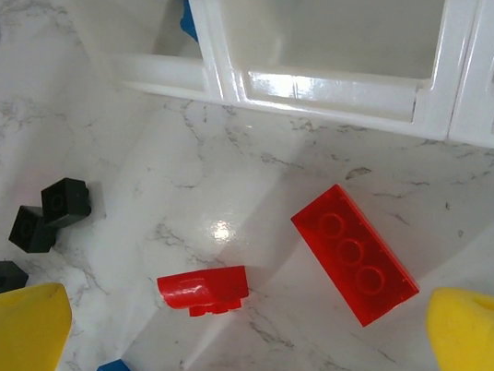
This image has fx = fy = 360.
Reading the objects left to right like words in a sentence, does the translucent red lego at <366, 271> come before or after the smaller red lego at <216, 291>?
after
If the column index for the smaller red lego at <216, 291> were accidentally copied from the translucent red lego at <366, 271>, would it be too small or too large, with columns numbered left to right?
too large
